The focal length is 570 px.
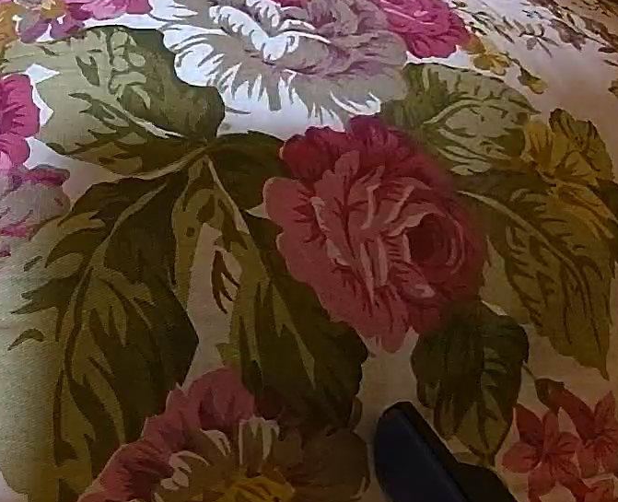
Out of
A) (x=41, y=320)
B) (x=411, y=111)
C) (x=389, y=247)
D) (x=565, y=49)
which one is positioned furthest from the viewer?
(x=565, y=49)

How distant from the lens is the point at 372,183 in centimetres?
13.2

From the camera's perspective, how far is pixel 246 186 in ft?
0.401

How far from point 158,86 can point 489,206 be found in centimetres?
8.7

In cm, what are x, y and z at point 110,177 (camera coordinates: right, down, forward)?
(-4.2, -1.6, 11.5)

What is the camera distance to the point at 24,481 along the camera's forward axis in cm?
8.2

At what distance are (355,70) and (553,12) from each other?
0.142 meters

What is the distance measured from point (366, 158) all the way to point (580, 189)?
7.1 centimetres

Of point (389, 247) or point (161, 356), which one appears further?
point (389, 247)

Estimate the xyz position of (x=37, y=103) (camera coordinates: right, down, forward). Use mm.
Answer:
(-62, -36, 119)

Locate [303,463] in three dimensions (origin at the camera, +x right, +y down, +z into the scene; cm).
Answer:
(0.0, 3.9, 9.9)

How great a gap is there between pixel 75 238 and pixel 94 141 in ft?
0.083

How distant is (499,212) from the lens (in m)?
0.140

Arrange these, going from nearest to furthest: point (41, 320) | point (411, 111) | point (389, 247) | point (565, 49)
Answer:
point (41, 320), point (389, 247), point (411, 111), point (565, 49)

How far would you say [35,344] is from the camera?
0.307 ft

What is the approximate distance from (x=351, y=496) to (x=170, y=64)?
108 mm

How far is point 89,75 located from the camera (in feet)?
0.419

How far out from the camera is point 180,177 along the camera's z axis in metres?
0.119

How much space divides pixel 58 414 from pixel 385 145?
0.320ft

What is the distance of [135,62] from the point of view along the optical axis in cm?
13.3

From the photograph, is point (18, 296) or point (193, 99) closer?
point (18, 296)

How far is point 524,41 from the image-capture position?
7.66 inches

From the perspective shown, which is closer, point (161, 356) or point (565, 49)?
point (161, 356)
